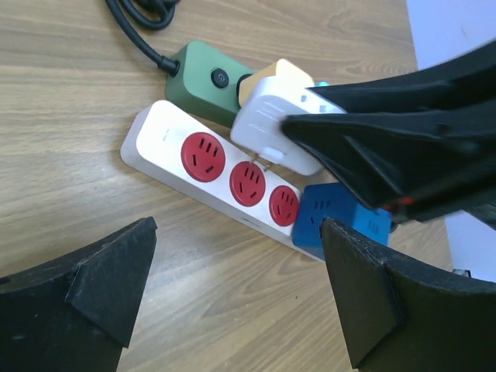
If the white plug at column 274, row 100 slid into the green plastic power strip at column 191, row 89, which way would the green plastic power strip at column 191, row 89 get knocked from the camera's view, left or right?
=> left
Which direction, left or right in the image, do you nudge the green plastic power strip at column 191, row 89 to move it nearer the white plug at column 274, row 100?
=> right
